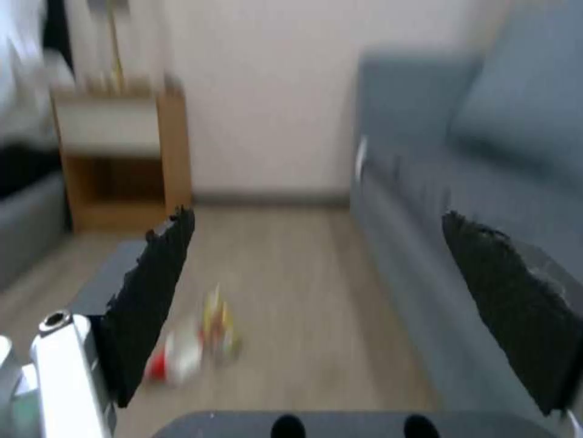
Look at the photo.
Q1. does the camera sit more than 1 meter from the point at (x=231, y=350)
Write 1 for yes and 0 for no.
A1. 0

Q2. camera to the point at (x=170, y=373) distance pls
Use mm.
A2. 675 millimeters

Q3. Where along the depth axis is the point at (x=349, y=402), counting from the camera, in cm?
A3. 65.5 centimeters

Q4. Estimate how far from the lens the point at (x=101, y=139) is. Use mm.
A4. 1123 millimeters

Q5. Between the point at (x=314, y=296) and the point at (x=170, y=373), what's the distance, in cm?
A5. 45.7 centimeters

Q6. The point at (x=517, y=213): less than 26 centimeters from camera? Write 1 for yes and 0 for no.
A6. 0

